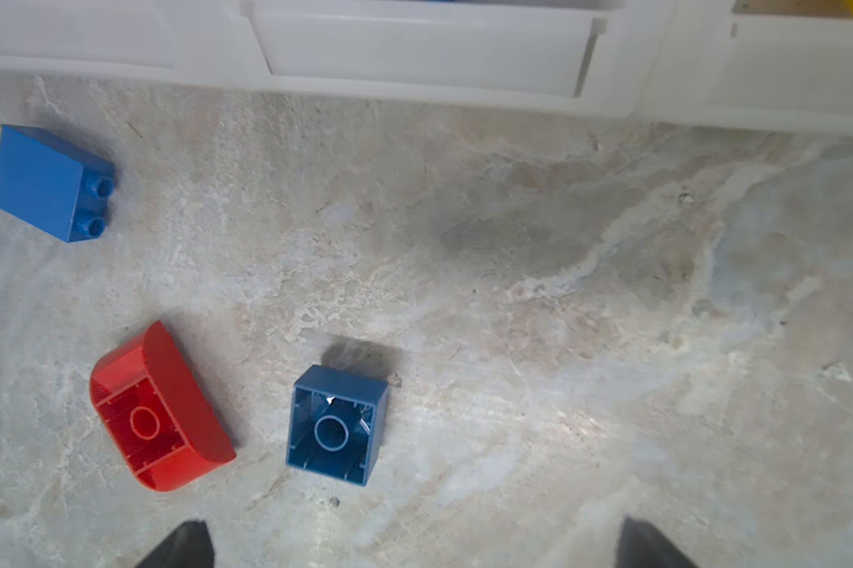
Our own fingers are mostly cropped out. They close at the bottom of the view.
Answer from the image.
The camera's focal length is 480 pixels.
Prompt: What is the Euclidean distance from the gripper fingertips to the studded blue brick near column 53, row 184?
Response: 19.3 centimeters

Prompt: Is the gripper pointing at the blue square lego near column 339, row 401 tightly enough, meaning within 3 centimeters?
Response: no

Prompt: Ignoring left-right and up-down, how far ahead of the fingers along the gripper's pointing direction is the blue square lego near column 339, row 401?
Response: 8.4 centimeters

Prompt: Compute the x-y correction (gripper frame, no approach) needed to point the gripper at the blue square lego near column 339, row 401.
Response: 3.5 centimeters left, 3.7 centimeters down

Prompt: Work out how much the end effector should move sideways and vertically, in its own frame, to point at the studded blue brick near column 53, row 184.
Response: 14.7 centimeters left, 3.4 centimeters up

